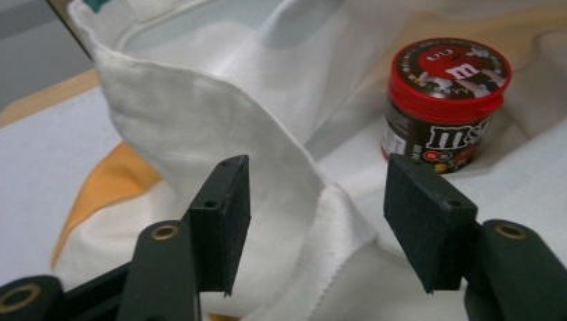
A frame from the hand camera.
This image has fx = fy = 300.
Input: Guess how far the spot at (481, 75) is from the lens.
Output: 0.16 metres
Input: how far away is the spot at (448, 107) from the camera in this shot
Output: 0.16 metres
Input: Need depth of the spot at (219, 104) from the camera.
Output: 0.11 metres
